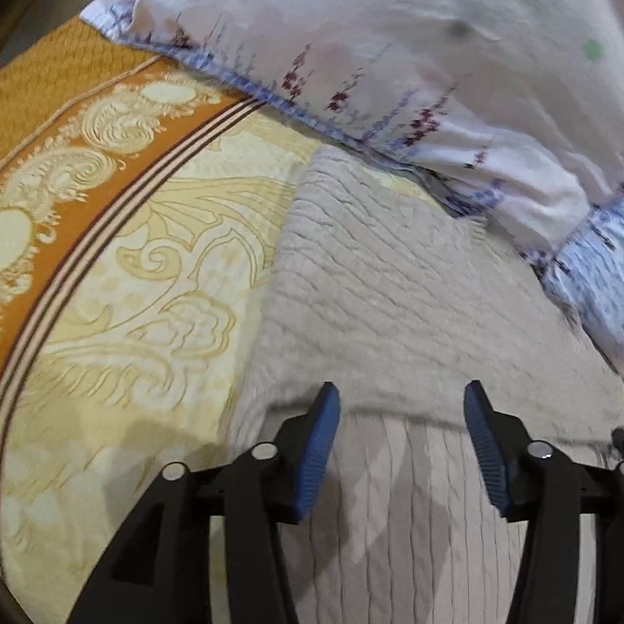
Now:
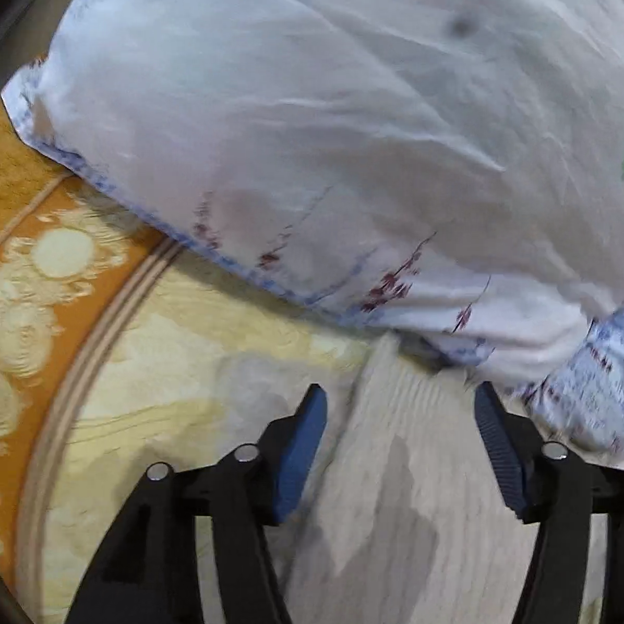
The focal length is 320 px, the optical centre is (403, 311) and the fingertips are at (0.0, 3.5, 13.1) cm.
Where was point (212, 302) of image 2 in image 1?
[288, 133]
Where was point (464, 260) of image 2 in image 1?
[479, 111]
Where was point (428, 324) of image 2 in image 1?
[453, 158]
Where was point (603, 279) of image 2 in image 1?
[592, 151]
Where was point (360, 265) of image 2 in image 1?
[407, 99]
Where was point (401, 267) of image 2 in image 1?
[434, 106]
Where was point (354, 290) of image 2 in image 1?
[401, 121]
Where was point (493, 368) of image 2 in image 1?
[507, 214]
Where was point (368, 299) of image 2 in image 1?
[409, 132]
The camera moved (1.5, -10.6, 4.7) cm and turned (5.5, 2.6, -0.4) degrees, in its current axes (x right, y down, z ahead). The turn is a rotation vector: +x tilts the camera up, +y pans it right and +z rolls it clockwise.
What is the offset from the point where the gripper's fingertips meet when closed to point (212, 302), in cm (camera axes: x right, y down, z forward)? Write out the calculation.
Same point in image 1: (288, 133)
Lens distortion: too large to triangulate
Depth ≈ 15.7 cm
Right of the camera ≈ -10.7 cm
Down from the camera ≈ -0.5 cm
Offset = (right, down, depth) - fingertips = (-10.7, -0.5, 15.7) - (0.0, 3.5, 13.1) = (-10.7, -4.0, 2.6) cm
Between the fingers? no
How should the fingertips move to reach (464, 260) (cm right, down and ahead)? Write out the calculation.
Same point in image 1: (479, 111)
Lens distortion: too large to triangulate
Depth ≈ 17.4 cm
Right of the camera = (x - centre x) * depth / focal length = (464 - 403) * 17.4 / 320 = 3.3 cm
Down from the camera = (y - centre y) * depth / focal length = (260 - 311) * 17.4 / 320 = -2.8 cm
Offset = (right, down, depth) - fingertips = (3.3, -2.8, 17.4) - (0.0, 3.5, 13.1) = (3.3, -6.3, 4.3) cm
Between the fingers? no
